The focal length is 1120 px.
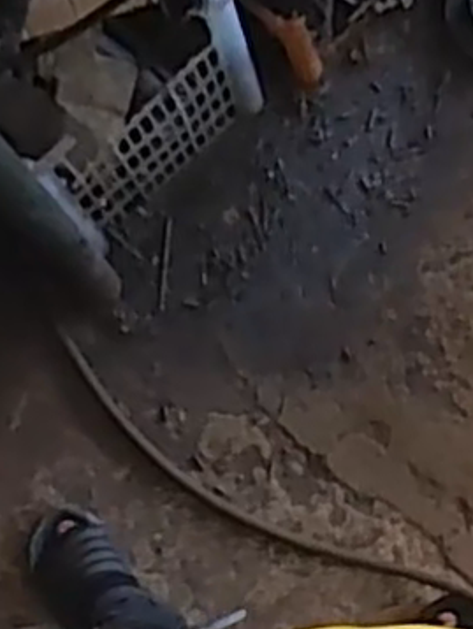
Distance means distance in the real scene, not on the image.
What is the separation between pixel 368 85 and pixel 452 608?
627mm

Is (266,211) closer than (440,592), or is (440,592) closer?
(440,592)

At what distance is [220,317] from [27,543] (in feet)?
1.137

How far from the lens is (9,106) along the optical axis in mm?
1298

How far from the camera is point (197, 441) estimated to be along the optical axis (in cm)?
130.0

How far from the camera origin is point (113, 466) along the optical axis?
4.285ft

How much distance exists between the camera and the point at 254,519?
1273mm

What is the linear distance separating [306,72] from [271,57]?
1.78 inches

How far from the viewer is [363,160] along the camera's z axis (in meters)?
1.353

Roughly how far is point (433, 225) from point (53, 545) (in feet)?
1.899

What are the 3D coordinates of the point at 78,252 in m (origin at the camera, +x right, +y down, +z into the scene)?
(-0.160, -0.062, 1.181)

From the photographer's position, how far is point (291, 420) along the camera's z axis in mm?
1294

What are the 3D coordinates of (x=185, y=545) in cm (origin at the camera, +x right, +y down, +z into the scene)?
(-5.9, 26.6, 127.7)

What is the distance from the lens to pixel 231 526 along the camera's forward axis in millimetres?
1276

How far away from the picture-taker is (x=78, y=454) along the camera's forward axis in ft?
4.331

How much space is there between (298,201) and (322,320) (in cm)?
14.9

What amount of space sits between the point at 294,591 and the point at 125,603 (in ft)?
0.731

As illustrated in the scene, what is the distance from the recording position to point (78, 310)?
4.421 feet

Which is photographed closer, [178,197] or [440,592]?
[440,592]

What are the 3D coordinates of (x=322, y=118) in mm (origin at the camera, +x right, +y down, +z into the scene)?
(104, -232, 1363)
